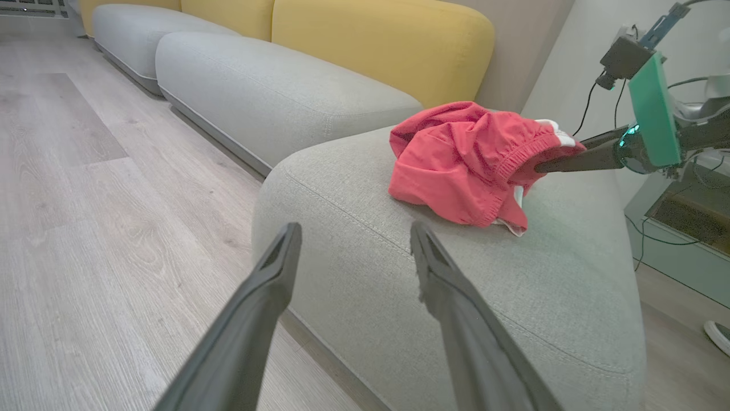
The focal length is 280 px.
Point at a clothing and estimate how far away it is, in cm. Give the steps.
Location: (462, 159)
Edge pixels: (467, 224), (494, 112)
Size in pixels = sqrt((494 - 467)**2 + (224 - 112)**2) = 115 px
Actual size ~ 12.6 cm
Depth = focal length * actual size / size in pixels = 280 * 12.6 / 115 = 30.7 cm
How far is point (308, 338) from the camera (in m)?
0.540
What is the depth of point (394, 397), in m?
0.352
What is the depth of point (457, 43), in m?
0.999
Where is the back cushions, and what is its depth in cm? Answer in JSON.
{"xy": [382, 45], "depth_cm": 114.9}
